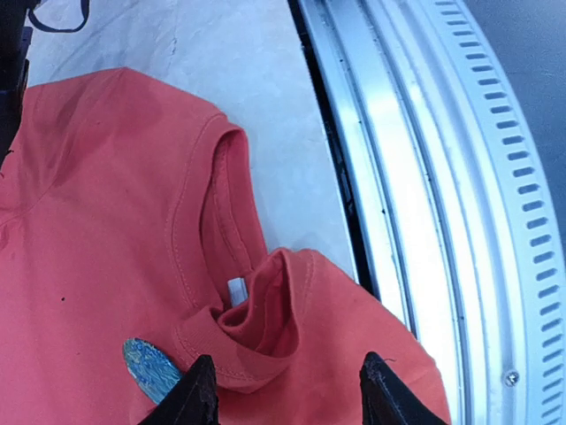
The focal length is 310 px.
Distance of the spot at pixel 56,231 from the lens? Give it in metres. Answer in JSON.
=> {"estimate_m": 0.206}
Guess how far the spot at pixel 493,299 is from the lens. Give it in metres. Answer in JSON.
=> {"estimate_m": 0.149}
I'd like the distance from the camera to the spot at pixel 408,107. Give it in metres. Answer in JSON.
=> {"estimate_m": 0.176}
